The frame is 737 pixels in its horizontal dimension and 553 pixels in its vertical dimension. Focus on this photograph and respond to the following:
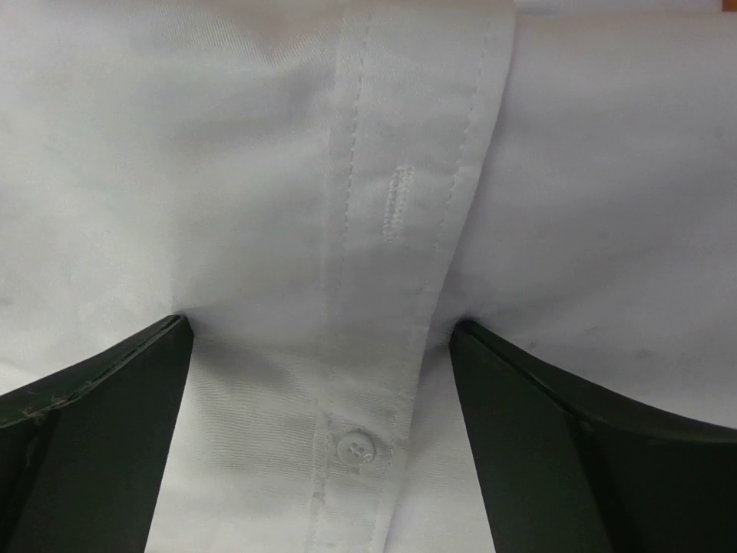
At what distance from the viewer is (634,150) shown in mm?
117

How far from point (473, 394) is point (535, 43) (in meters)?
0.083

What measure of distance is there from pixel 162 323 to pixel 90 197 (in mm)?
39

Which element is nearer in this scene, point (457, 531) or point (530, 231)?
point (530, 231)

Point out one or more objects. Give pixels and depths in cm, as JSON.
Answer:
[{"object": "button placket", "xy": [358, 444], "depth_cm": 15.5}]

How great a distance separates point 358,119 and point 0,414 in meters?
0.090

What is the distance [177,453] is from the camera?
0.164 metres

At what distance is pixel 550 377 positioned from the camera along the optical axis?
101 mm

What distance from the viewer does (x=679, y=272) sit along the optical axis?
132mm

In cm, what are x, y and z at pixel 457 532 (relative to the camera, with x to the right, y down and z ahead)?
(3.0, 8.8, 17.4)

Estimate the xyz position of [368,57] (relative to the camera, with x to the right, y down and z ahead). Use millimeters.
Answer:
(0, -48, 109)

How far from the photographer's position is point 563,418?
0.273 feet

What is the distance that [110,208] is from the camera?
0.128 meters

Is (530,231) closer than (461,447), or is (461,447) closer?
(530,231)

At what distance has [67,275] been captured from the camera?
0.451ft

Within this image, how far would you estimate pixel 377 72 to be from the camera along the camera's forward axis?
0.110m

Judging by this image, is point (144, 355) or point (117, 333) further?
point (117, 333)

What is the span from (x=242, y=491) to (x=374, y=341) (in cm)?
7.6
